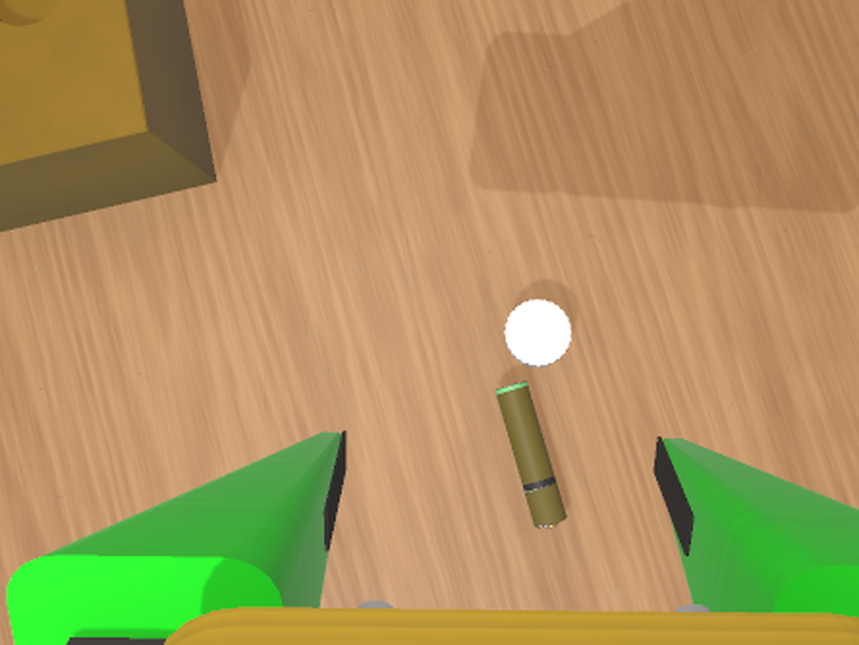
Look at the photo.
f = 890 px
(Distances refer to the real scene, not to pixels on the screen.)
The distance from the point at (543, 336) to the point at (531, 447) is 3 centimeters.
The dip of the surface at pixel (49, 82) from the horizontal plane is 0 deg.
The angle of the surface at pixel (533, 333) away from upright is 90 deg.
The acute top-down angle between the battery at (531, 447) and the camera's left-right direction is 74 deg.
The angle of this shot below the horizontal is 82 deg.
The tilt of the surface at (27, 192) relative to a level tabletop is 90 deg.
